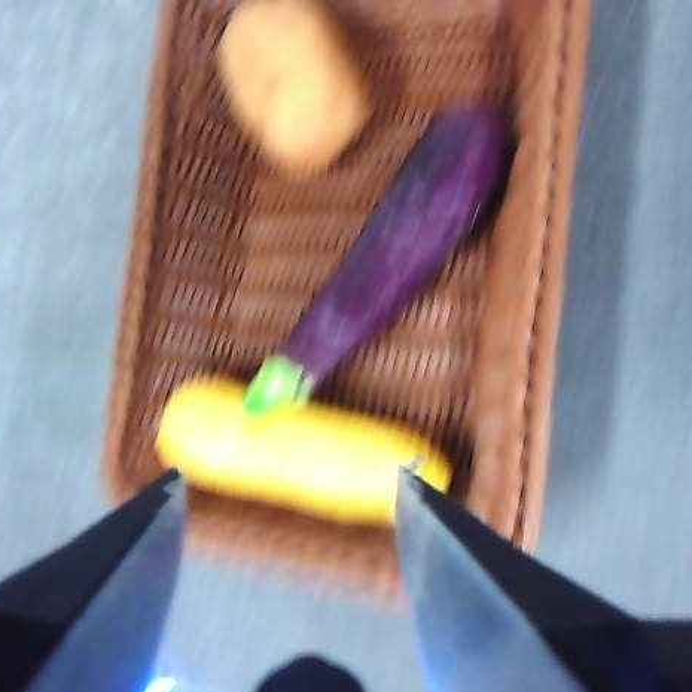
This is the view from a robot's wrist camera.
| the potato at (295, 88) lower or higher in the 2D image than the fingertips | higher |
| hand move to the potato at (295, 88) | left: 2 mm, then up: 75 mm, then forward: 191 mm |
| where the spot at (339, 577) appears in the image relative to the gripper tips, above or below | below |
